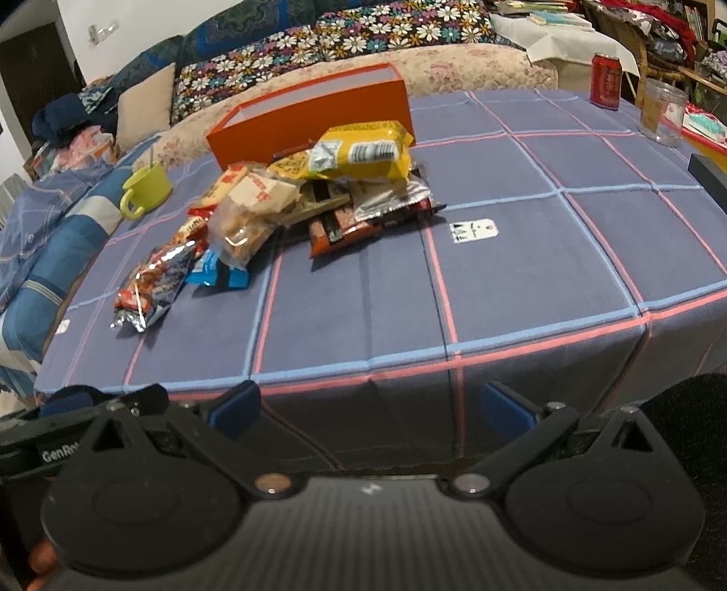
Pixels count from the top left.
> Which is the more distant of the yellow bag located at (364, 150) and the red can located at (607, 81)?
Of the yellow bag located at (364, 150) and the red can located at (607, 81), the more distant from the viewpoint is the red can.
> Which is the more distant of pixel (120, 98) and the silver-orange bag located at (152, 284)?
Of pixel (120, 98) and the silver-orange bag located at (152, 284), the more distant from the viewpoint is pixel (120, 98).
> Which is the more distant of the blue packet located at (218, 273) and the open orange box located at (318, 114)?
Of the blue packet located at (218, 273) and the open orange box located at (318, 114), the more distant from the viewpoint is the open orange box.
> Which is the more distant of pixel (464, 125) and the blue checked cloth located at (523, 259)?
Of pixel (464, 125) and the blue checked cloth located at (523, 259), the more distant from the viewpoint is pixel (464, 125).
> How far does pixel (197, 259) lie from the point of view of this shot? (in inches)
Measured from the camera, pixel (197, 259) is 13.9 inches away.
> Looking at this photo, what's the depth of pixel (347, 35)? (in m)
The z-distance from the camera to pixel (347, 35) is 1.111 meters.
